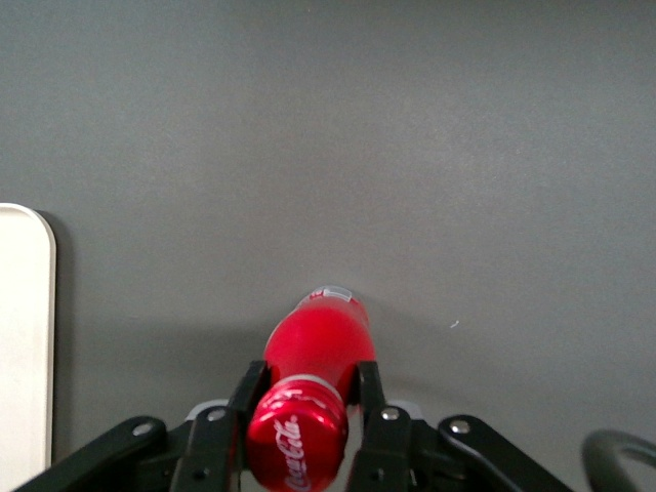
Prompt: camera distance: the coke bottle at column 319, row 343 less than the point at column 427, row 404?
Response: yes

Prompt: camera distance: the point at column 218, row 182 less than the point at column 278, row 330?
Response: no

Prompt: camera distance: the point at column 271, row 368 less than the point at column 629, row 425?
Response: yes

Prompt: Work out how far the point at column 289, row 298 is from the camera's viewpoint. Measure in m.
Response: 0.292 metres

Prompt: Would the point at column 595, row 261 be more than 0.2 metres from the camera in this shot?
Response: yes

